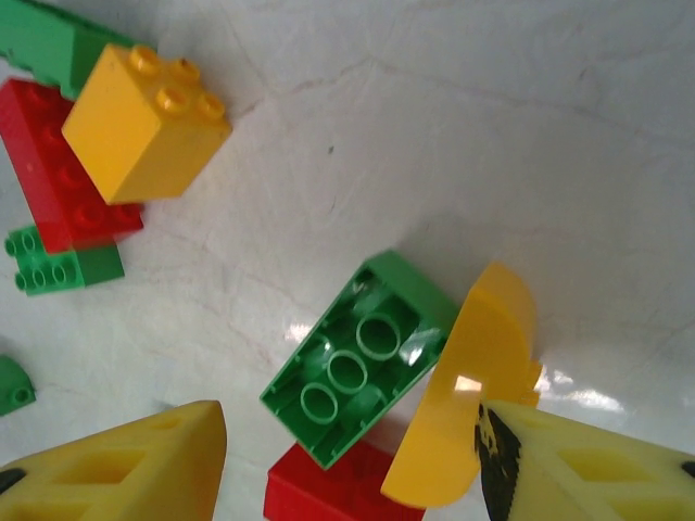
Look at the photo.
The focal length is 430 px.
**How far is the green brick near (377, 341) from me, looking through this camera, in millimetres?**
122 mm

**Tell me whether the small green lego near (17, 395) is left or right of the end effector.**
left

**What's the forward offset of the small green lego near (17, 395) from the fingertips along the tool axis, in millimetres?**
121 mm

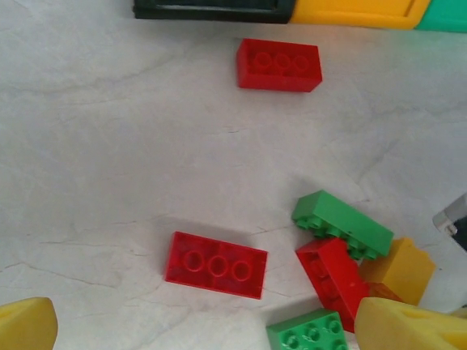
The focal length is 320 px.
**How far is the green brick near (307, 343) from me, looking through this camera, in millimetres?**
209 mm

**Tell me whether the green brick near (307, 343) is left or right of the end effector.**
right

**What's the forward offset of the glossy red brick near (333, 271) from the fingertips along the tool axis, in millimetres?**
99 mm

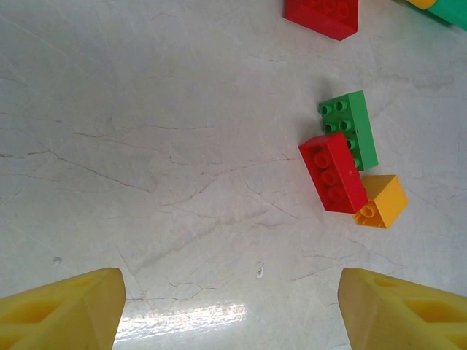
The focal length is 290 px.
**How far is the red lego near (328, 158) from me, looking through this camera, in millimetres?**
222 mm

**Tell me whether the green brick near (344, 113) is left or right of the end effector.**
right

**What's the forward offset of the green brick near (344, 113) from the fingertips along the tool axis, in millimetres?**
162 mm

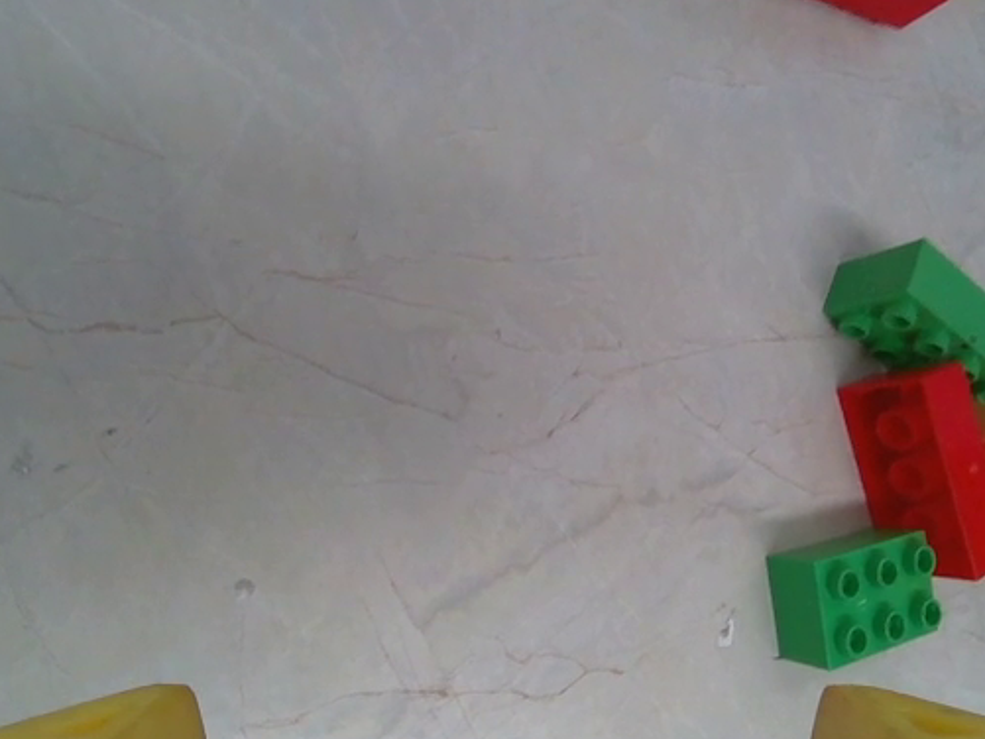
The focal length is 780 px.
**How far is the red block near (913, 425) from me, looking through this camera, in millimetres?**
232 mm

**Tell me whether the green brick near (852, 596) is left or right of the end effector.**
right

**What's the forward offset of the green brick near (852, 596) from the fingertips along the tool axis, in millimetres?**
107 mm

